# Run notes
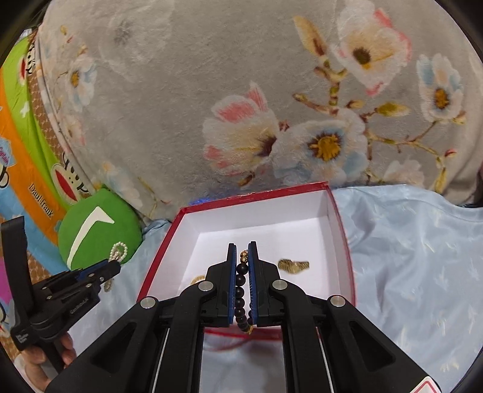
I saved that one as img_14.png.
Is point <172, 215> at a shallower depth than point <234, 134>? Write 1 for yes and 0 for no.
0
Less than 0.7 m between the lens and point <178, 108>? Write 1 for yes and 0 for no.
1
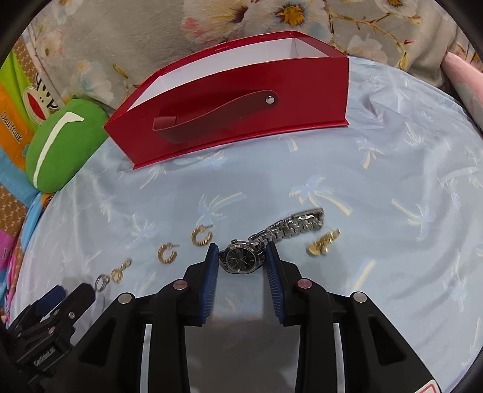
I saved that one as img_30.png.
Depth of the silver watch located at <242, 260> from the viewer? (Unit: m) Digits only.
0.120
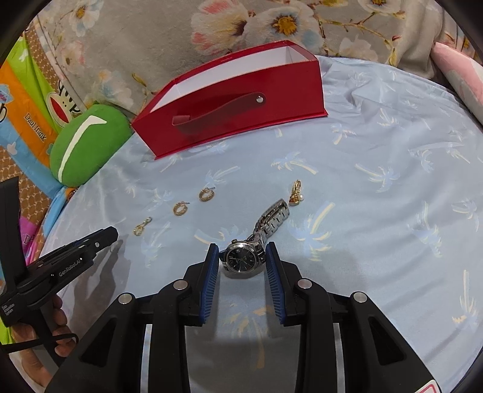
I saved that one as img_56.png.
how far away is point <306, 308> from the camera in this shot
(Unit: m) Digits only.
0.064
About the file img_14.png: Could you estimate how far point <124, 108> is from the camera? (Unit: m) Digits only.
0.330
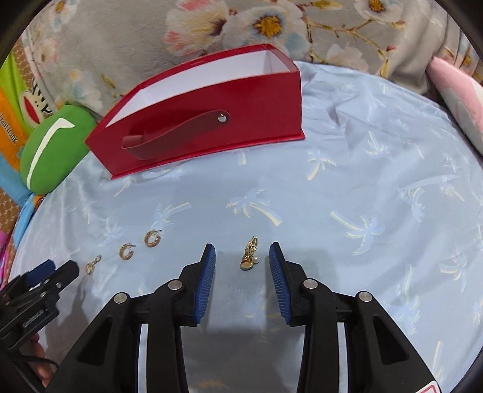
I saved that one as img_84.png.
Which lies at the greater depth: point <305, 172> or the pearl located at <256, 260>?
point <305, 172>
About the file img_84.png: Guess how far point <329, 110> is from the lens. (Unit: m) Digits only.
0.271
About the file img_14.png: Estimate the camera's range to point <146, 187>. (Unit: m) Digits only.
0.496
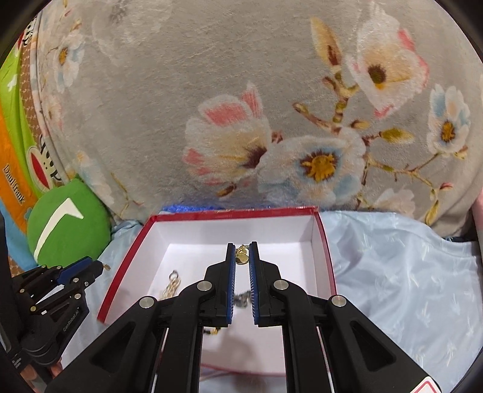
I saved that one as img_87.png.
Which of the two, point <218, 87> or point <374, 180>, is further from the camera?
point <374, 180>
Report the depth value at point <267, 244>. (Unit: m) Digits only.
0.361
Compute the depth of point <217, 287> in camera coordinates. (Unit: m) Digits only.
0.081
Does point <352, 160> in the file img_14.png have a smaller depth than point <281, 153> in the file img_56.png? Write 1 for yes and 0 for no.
0
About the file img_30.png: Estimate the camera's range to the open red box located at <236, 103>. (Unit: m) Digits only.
0.174
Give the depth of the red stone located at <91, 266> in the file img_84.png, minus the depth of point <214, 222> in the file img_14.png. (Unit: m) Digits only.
-0.277
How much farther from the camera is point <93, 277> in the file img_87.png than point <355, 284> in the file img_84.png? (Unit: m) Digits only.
0.033
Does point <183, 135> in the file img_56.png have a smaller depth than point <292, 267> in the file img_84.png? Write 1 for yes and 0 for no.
0
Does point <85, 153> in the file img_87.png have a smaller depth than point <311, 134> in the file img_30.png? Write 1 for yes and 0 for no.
0
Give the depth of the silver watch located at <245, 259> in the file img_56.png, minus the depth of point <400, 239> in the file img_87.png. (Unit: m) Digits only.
-0.154
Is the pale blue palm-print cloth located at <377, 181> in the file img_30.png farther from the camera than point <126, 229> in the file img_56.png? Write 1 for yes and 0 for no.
0
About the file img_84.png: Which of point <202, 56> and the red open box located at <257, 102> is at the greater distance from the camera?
point <202, 56>
